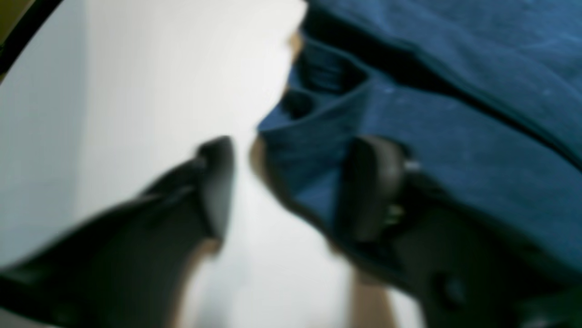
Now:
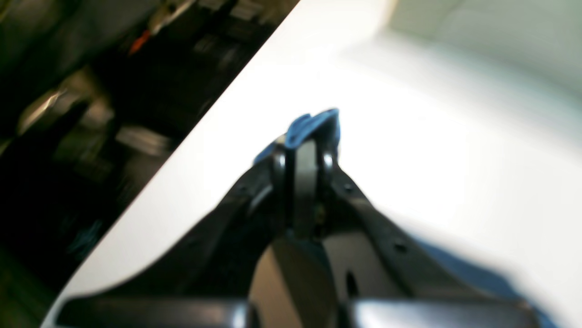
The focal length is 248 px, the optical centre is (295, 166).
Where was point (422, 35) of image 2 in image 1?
out of view
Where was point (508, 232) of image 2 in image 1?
out of view
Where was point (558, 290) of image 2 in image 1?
out of view
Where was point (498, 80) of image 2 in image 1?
out of view
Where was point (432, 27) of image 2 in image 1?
out of view
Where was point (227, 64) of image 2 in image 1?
out of view
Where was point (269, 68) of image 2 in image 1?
out of view
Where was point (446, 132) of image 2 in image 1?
out of view
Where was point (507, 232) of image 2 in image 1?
out of view
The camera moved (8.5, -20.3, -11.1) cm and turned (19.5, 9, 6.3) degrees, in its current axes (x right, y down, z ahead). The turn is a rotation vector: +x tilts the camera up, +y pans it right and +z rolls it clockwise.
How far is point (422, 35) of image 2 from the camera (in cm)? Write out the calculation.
In image 1: out of view, so can't triangulate
Depth: about 51.4 cm
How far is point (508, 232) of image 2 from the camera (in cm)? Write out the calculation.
In image 1: out of view, so can't triangulate
Depth: about 34.1 cm
